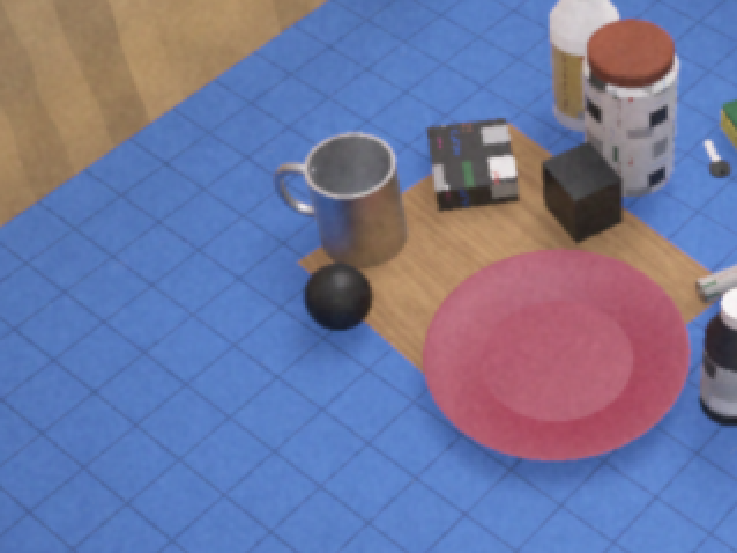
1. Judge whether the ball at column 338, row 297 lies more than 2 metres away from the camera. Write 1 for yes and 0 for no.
0
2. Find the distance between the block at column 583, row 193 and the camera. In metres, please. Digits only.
1.21
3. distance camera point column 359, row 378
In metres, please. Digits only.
1.18
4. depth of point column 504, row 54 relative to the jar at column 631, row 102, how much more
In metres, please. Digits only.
0.24
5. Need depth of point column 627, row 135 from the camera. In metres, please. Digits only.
1.21
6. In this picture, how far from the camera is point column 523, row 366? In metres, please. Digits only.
1.16
